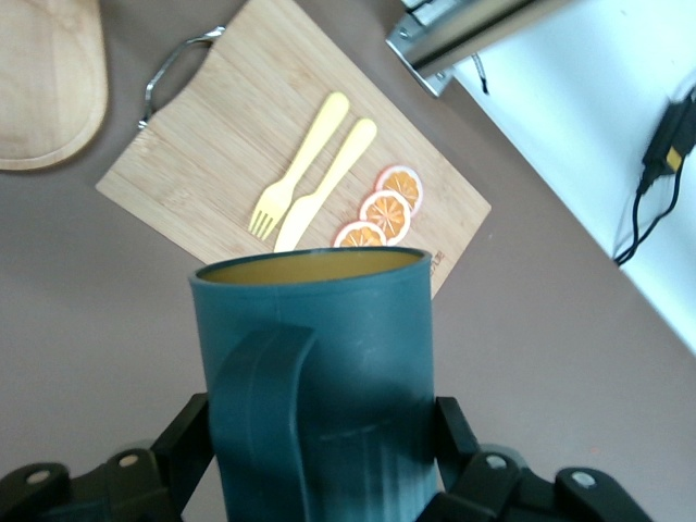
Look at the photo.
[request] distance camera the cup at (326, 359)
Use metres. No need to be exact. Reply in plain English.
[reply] From the viewpoint of this photo, the cup at (326, 359) is 0.11 meters away.
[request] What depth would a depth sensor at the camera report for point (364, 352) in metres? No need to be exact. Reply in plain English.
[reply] From where the picture was taken, point (364, 352) is about 0.11 meters away.
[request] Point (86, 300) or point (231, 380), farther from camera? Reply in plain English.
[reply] Seen from the camera, of point (86, 300) and point (231, 380) the further one is point (86, 300).
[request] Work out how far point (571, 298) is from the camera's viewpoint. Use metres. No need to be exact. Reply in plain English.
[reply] The distance between the lens and point (571, 298) is 0.59 meters.
